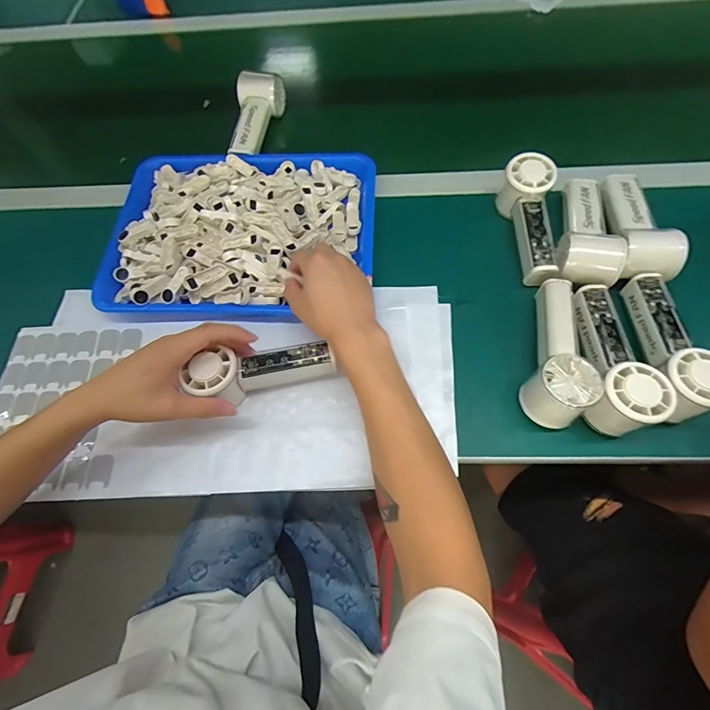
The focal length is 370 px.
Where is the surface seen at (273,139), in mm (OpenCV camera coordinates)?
(-130, -345, 590)

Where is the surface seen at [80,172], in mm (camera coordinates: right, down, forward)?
(-667, -445, 898)

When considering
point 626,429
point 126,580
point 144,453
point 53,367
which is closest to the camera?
point 626,429

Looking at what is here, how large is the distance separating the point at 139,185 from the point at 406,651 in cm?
61.8

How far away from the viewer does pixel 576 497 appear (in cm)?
52.4

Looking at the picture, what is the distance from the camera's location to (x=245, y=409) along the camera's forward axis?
40.3 centimetres

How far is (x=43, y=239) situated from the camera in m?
0.637

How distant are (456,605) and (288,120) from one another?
702 mm

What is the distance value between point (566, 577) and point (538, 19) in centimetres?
91.8

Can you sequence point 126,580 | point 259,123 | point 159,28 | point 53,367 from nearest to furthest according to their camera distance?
point 53,367 → point 259,123 → point 159,28 → point 126,580

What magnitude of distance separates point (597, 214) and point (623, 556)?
0.422m

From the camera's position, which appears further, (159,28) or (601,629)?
(159,28)

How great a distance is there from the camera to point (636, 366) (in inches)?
13.43

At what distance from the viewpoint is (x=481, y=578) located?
26.9cm

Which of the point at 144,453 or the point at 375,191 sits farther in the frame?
the point at 375,191

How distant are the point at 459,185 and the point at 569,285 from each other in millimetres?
215

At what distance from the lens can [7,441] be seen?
30.7 cm

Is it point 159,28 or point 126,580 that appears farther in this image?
point 126,580

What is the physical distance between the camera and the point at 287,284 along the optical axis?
41.3 centimetres

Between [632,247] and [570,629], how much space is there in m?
0.489

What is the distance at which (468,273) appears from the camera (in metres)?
0.455

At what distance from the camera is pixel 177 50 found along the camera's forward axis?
2.485ft

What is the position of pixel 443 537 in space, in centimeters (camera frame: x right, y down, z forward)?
(6.6, 13.6, 27.5)
